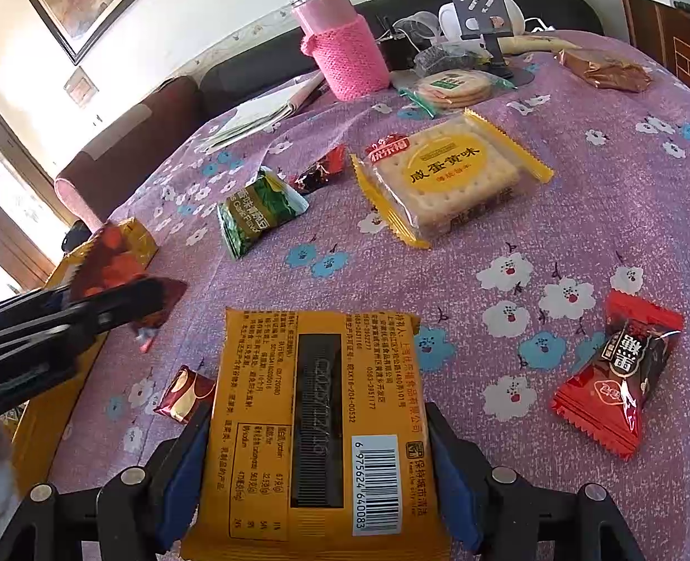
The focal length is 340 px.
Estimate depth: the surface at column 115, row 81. approx. 163.9cm
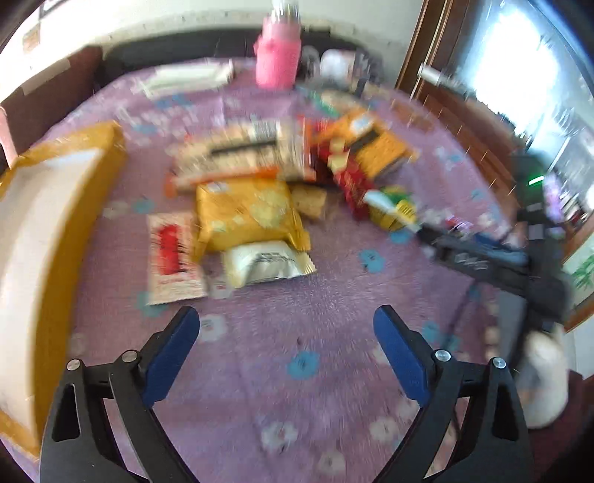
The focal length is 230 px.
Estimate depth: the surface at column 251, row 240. approx. 14.9cm
